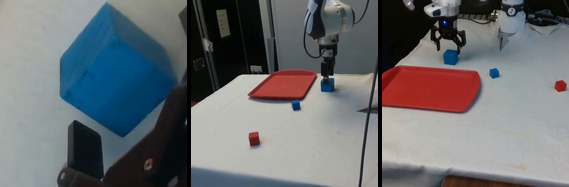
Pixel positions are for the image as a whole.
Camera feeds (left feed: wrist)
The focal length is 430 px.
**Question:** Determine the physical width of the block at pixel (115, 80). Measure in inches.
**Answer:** 2.6

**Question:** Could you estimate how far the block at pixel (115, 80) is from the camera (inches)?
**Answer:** 9.4

